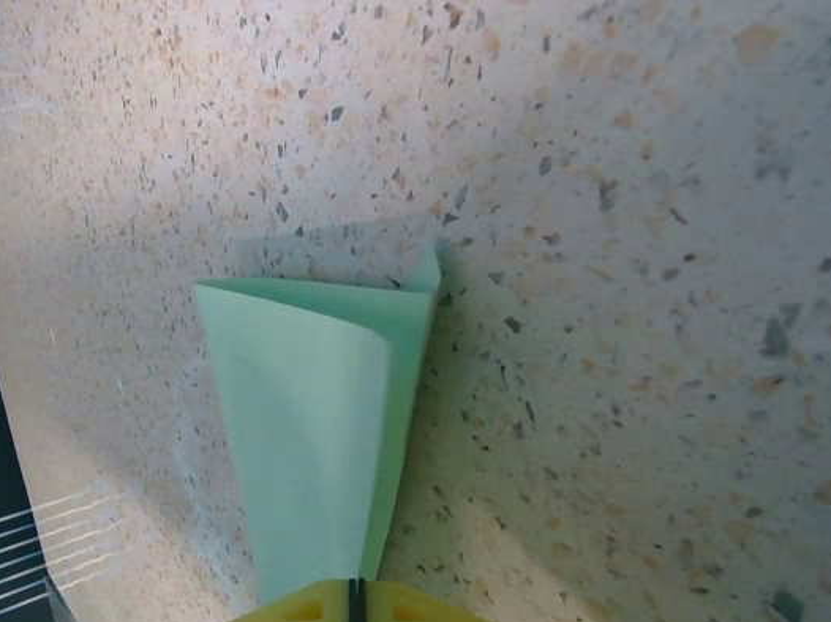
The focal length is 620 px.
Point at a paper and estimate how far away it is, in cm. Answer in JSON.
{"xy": [315, 362], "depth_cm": 13.6}
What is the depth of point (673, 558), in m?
0.081
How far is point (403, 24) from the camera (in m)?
0.095
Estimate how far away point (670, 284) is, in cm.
7.3
